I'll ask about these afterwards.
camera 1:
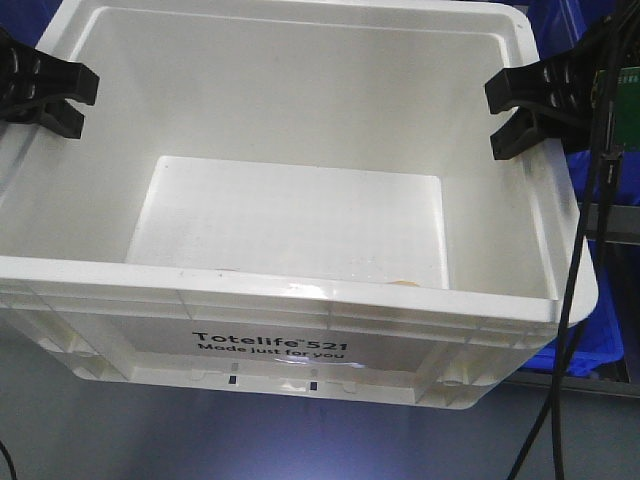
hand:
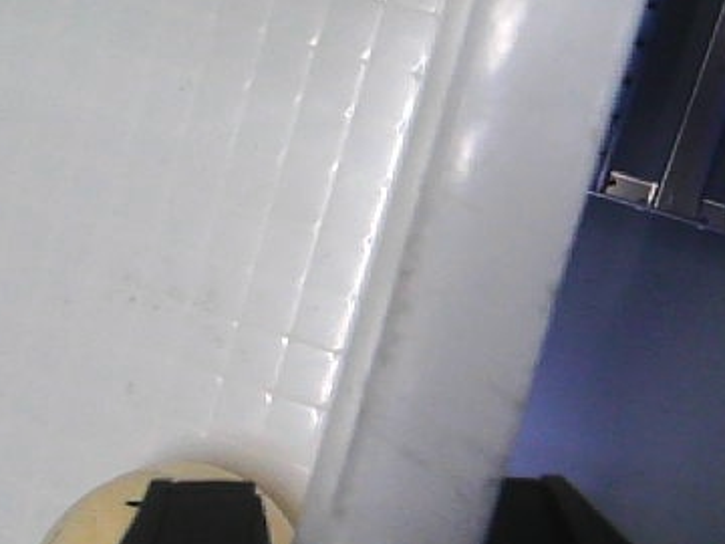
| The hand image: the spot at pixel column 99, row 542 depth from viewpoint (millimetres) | 297 |
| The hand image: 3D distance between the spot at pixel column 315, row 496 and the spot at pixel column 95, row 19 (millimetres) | 272 |
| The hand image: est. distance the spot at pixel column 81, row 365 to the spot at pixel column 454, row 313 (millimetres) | 280 |
